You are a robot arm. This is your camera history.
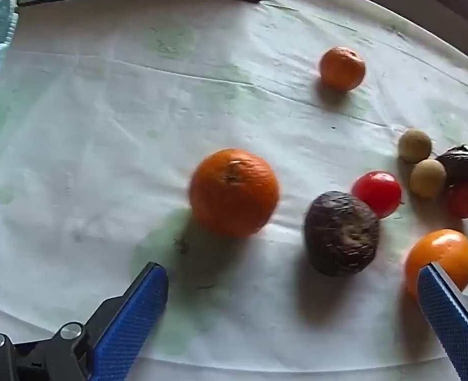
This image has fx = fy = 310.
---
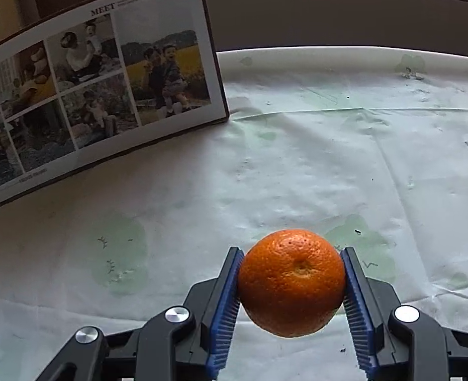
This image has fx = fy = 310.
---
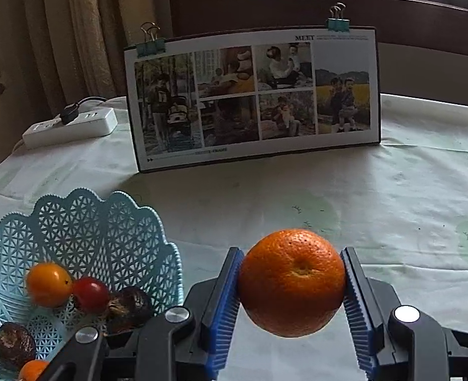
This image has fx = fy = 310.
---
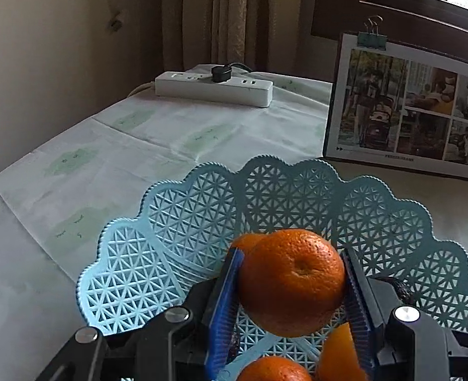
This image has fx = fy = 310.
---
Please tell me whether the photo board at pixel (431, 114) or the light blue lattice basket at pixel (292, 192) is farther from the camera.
the photo board
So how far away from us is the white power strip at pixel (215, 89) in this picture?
44.7 centimetres
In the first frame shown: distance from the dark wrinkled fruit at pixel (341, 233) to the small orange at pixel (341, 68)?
15.2 centimetres
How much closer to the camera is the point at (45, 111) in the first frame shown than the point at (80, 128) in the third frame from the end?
9.3 centimetres
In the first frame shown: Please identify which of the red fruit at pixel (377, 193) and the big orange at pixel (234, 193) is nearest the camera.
the big orange
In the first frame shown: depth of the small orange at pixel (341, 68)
22.0 centimetres
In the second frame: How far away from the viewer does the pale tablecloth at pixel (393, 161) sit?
21.7 centimetres
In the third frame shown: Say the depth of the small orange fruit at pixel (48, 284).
19.9 centimetres
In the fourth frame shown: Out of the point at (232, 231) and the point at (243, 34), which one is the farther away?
the point at (243, 34)
